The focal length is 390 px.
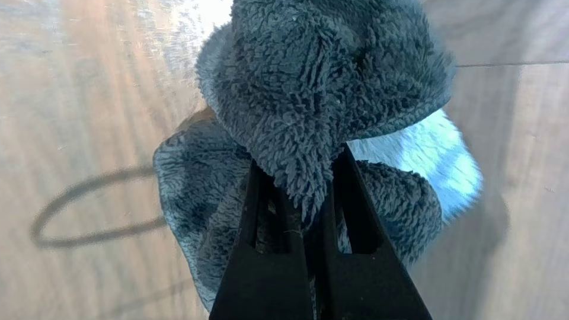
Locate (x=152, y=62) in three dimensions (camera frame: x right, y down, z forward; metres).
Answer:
(-0.060, -0.044, 0.173)

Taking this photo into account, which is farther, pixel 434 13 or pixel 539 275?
pixel 539 275

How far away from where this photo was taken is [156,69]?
0.174 metres

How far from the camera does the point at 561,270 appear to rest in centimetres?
21.0

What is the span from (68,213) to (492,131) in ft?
0.723

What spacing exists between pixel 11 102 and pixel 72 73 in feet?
0.124

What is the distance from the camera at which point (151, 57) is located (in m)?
0.172

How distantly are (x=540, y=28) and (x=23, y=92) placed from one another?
23.2cm

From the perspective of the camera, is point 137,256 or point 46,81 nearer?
point 46,81

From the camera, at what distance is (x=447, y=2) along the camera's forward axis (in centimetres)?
15.8

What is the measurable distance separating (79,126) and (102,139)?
13 millimetres

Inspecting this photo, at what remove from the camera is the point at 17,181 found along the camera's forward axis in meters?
0.202

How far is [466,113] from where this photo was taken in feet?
0.580

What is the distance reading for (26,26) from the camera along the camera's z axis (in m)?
0.168

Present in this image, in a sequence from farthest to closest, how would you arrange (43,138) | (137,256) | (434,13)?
(137,256) > (43,138) > (434,13)

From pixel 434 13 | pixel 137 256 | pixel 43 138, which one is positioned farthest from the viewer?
pixel 137 256

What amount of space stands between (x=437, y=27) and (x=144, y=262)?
19.4 cm

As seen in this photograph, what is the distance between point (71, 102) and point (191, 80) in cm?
6.1

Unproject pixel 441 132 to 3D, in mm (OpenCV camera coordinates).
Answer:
(69, -12, 174)

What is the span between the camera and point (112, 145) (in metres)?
0.191

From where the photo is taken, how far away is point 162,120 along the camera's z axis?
0.185 meters

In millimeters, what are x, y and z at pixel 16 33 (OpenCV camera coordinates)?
(-122, -58, 169)

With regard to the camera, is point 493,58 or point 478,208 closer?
point 493,58
